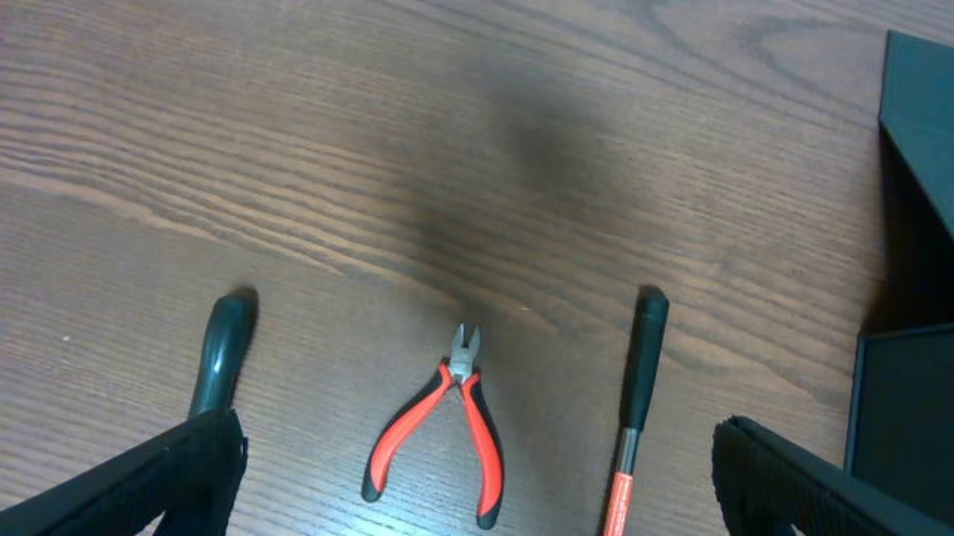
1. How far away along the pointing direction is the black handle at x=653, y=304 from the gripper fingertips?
18.4 cm.
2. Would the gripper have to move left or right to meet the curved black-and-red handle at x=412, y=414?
Left.
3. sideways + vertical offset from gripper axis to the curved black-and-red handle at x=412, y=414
Left by 3.8 cm, then down by 11.9 cm.
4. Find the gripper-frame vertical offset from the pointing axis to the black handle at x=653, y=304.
Down by 7.7 cm.
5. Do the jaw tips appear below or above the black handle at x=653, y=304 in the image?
Below.
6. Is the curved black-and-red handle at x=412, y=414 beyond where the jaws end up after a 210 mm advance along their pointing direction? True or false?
False.
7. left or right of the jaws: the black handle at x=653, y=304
Right.
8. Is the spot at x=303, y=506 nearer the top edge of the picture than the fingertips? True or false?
False.
